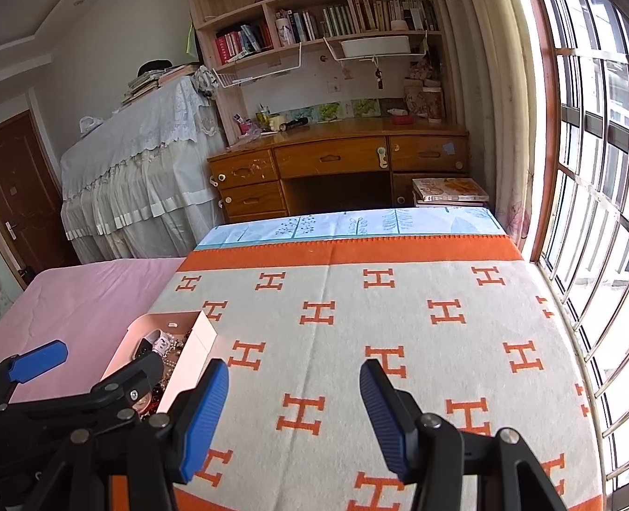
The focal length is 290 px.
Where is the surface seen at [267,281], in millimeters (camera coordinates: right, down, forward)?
(-77, 42, 463)

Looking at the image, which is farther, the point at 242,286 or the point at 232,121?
the point at 232,121

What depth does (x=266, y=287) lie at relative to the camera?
45.0cm

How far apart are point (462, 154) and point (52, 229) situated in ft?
11.920

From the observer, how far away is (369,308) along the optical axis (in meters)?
0.370

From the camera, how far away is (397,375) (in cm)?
27.9

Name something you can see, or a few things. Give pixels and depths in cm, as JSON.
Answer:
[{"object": "tray", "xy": [195, 361], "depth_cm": 31.8}]

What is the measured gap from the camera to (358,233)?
1.770 feet

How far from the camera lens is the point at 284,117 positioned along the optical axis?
5.170 feet

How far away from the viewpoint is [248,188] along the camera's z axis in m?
1.323

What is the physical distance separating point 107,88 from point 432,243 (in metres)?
2.494

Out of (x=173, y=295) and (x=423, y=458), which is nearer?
(x=423, y=458)

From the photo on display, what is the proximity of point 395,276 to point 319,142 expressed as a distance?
88.5 centimetres

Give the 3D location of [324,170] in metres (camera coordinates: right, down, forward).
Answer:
(0.045, -0.369, 1.199)

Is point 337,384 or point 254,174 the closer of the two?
point 337,384

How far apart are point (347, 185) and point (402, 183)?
1.238 ft

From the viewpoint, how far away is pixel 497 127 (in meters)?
0.640

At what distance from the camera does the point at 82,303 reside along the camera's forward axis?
2.563 ft
